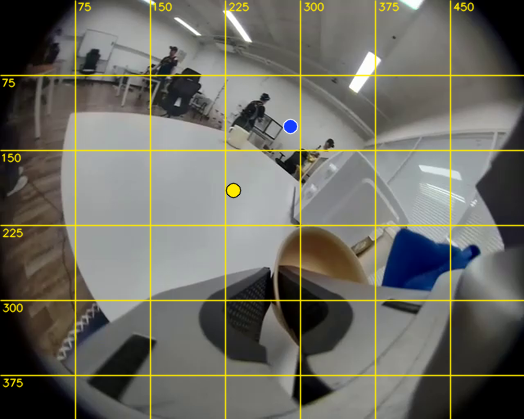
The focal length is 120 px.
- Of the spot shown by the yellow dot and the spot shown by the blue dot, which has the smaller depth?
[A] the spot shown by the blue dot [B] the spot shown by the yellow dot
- [B]
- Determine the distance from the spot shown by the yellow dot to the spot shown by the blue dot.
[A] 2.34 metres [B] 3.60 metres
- [B]
